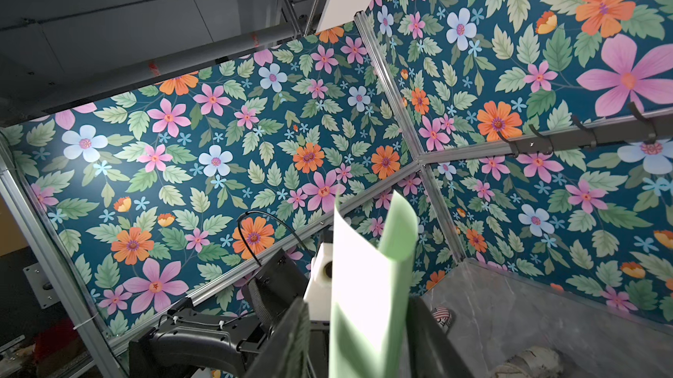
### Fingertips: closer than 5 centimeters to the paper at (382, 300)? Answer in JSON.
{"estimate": true}

